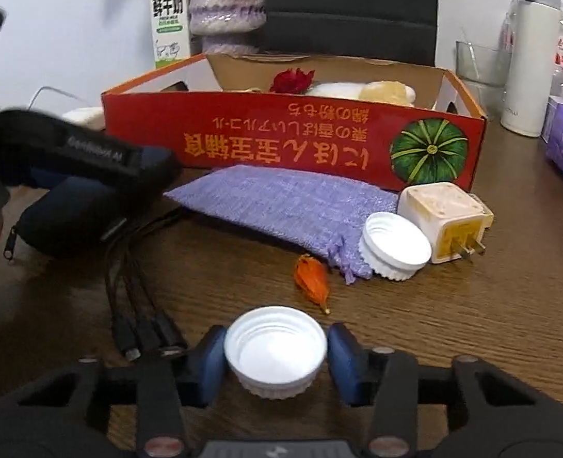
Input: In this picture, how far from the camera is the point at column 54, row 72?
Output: The camera is 86.6 centimetres from the point at column 54, row 72.
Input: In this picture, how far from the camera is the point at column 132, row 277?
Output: The camera is 20.8 centimetres from the point at column 132, row 277.
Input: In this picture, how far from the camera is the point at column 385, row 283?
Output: The camera is 20.3 centimetres from the point at column 385, row 283.
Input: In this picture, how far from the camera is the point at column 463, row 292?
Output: The camera is 19.5 centimetres from the point at column 463, row 292.
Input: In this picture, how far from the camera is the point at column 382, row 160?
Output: The camera is 27.6 centimetres from the point at column 382, row 160.
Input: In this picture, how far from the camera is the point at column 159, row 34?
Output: The camera is 59.5 centimetres from the point at column 159, row 34.
